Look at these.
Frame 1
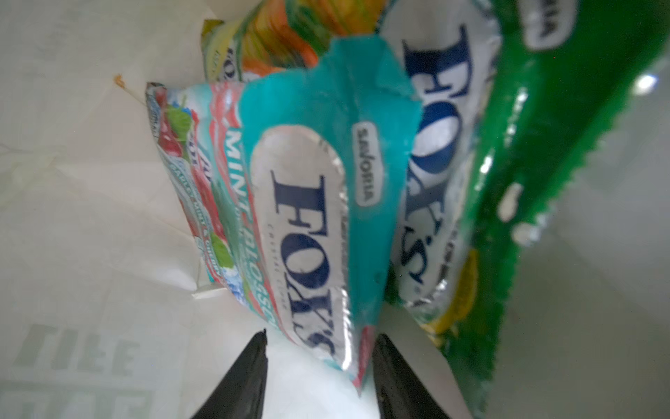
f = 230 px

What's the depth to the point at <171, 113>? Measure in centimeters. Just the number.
9.5
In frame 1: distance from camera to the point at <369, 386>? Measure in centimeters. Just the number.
12.7
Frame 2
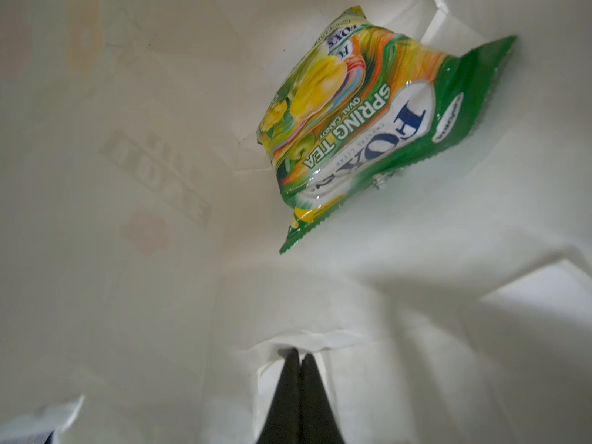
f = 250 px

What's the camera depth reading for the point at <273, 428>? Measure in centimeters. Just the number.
6.0
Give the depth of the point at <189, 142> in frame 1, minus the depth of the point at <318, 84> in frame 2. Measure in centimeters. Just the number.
-9.4
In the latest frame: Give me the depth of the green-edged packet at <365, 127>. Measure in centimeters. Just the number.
15.8
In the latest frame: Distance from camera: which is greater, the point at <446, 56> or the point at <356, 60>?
point at <356, 60>
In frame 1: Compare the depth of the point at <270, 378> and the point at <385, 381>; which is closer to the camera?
point at <385, 381>
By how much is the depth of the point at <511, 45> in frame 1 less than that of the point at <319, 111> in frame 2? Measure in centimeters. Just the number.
13.1
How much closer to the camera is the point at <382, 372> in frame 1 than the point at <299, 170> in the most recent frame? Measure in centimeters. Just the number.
10.9
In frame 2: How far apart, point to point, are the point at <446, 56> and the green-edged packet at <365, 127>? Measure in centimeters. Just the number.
5.1
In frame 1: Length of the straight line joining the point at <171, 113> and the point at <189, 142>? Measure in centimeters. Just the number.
1.4
